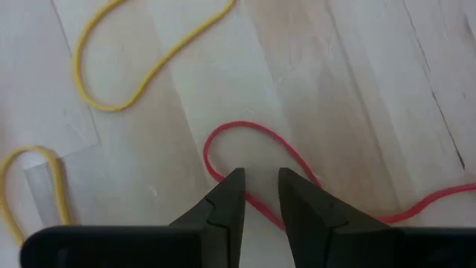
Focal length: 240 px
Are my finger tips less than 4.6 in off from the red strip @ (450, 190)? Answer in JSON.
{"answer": true}
